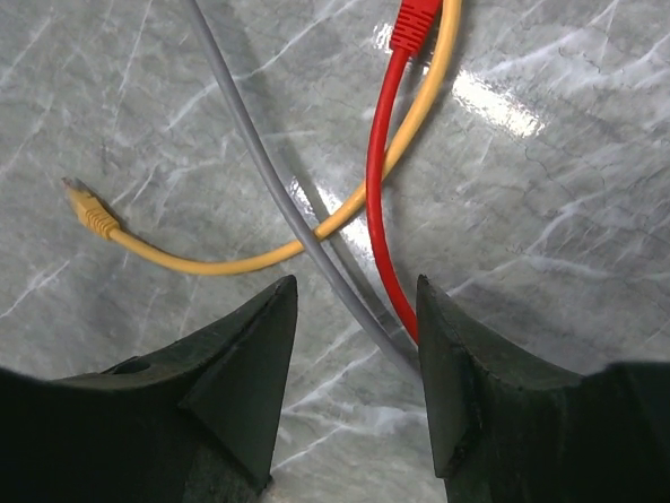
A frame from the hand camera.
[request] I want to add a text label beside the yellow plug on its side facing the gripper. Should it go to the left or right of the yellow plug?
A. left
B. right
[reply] B.
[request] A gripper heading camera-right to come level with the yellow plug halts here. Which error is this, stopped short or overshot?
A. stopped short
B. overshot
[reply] B.
